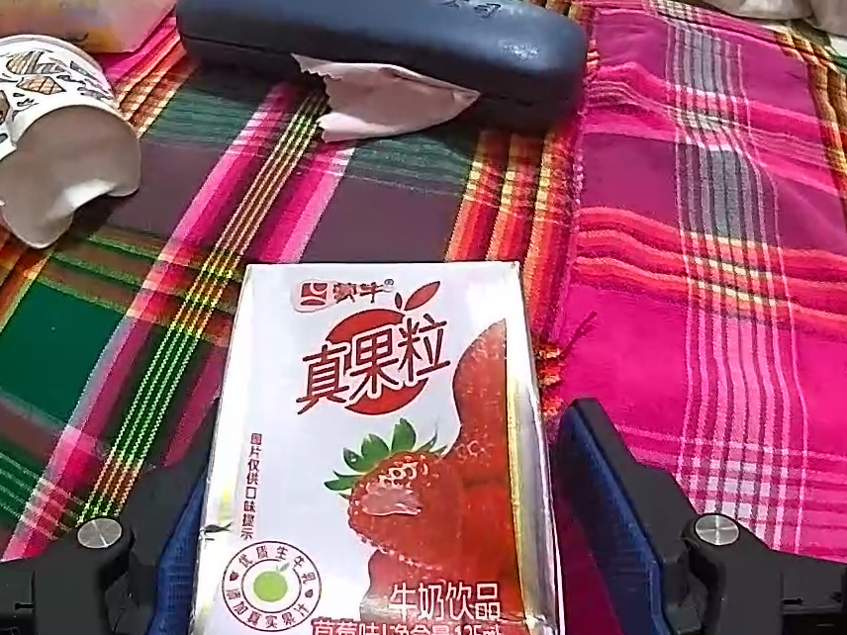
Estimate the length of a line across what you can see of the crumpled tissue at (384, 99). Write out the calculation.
Actual size ≈ 2.2 cm
Edge pixels: (381, 137), (388, 64)
Size in the image = √((388 - 381)² + (137 - 64)²) = 73 px
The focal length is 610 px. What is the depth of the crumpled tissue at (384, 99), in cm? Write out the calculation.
Depth = focal length × actual size / size in the image = 610 × 2.2 / 73 = 18.4 cm
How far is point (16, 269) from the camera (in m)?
0.156
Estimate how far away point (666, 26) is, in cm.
21.5
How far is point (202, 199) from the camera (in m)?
0.169
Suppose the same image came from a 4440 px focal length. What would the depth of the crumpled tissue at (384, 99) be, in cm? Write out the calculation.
Depth = focal length × actual size / size in the image = 4440 × 2.2 / 73 = 133.8 cm
